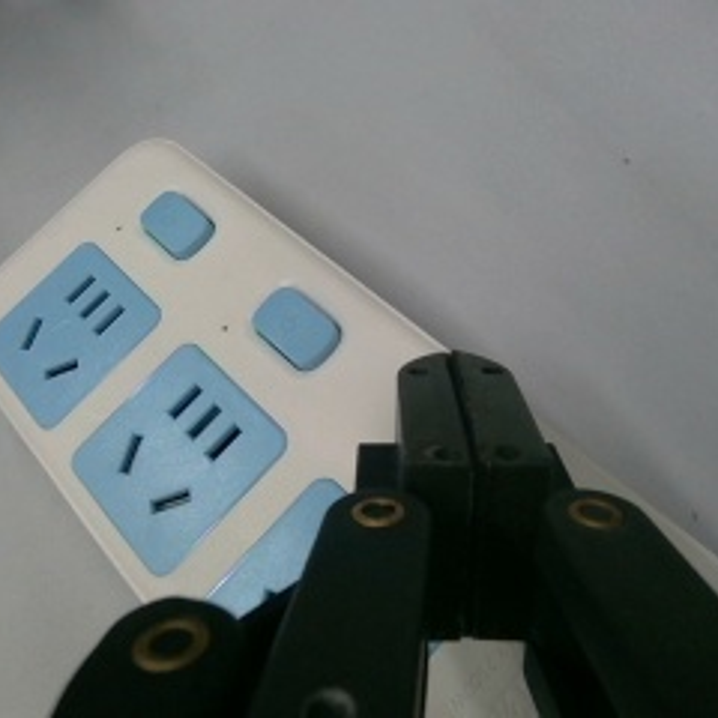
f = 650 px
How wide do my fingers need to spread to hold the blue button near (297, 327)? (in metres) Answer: roughly 0.011 metres
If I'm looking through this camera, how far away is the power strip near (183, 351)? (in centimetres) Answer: The depth is 13.2 centimetres.
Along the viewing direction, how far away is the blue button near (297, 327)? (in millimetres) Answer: The camera is 127 millimetres from the blue button near (297, 327).
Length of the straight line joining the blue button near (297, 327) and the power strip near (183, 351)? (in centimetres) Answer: Around 2.5 centimetres, point to point.
